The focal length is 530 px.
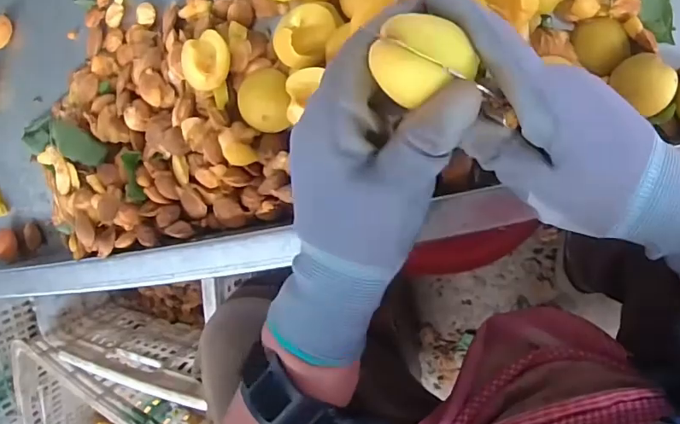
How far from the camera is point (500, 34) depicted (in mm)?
210

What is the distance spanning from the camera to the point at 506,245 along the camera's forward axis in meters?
0.546

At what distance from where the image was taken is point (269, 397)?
0.863ft

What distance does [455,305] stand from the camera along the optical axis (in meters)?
0.794

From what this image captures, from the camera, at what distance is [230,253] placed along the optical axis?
363mm

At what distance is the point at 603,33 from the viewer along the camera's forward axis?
0.308m

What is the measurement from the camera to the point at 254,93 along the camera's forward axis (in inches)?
14.32

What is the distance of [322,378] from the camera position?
10.28 inches

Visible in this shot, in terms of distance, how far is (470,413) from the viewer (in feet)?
1.268
